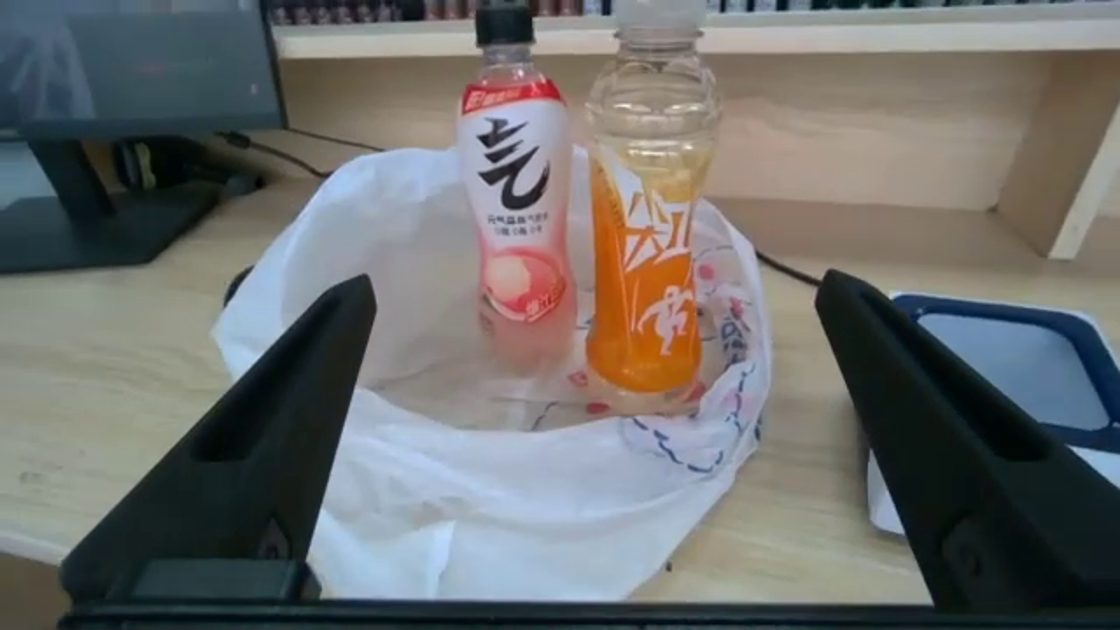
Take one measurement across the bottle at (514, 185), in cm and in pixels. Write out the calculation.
Real size ~ 5.7 cm
Endpoints: (465, 187), (569, 184)
Size in the image = sqrt((569 - 465)**2 + (187 - 184)**2) = 104 px
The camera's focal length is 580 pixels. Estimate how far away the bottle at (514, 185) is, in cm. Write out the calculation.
Distance from the camera = focal length * real size / size in the image = 580 * 5.7 / 104 = 31.8 cm
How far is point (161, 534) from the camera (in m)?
0.065
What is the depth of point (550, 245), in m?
0.338
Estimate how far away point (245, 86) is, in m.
0.536
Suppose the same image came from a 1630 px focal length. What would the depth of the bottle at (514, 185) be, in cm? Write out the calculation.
Distance from the camera = focal length * real size / size in the image = 1630 * 5.7 / 104 = 89.3 cm
